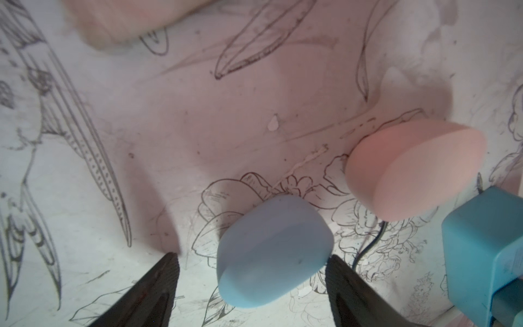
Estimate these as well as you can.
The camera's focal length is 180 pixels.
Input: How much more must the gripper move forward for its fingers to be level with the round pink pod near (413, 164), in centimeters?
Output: 0.6
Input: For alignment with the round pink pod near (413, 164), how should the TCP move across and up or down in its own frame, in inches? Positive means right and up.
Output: [+2.7, +2.0]
